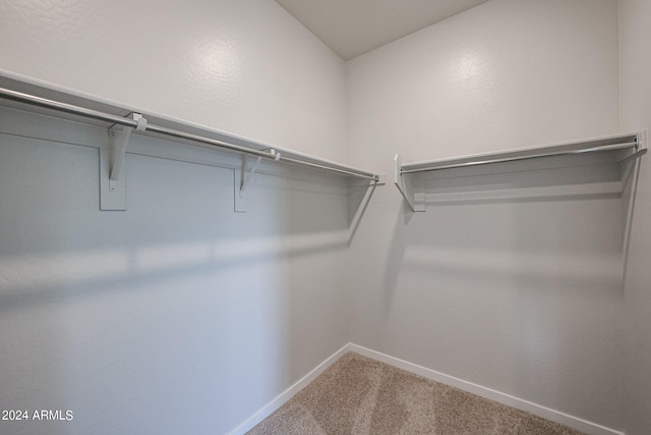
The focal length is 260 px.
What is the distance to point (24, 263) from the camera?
805 mm

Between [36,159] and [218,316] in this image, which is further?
[218,316]

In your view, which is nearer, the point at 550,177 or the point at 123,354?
the point at 123,354

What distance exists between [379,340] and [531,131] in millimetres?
1795

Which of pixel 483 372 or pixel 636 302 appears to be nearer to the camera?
pixel 636 302

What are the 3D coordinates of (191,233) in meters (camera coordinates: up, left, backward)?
(-0.08, 0.62, -1.20)

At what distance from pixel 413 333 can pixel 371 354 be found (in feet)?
1.41

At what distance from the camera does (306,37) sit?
186 centimetres

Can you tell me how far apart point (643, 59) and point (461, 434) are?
1953 millimetres

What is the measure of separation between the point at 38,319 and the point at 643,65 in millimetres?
2465

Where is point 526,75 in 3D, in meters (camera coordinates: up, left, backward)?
(0.84, -1.19, -1.52)

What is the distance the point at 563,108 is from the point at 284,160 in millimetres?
1577

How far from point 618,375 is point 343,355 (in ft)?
5.41

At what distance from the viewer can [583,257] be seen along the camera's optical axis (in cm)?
140

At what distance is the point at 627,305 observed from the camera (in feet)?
4.17

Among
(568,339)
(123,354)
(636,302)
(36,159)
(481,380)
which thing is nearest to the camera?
(36,159)

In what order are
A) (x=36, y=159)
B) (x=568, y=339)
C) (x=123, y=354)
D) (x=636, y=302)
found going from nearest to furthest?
(x=36, y=159) → (x=123, y=354) → (x=636, y=302) → (x=568, y=339)

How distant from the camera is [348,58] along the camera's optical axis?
7.29 ft

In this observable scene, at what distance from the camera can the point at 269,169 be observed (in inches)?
60.2

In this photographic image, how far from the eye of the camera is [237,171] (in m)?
1.38

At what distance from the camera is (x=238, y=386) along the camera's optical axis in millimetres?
1391

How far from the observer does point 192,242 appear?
47.4 inches

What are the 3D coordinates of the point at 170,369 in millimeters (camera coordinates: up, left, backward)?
(-663, 678, -1124)
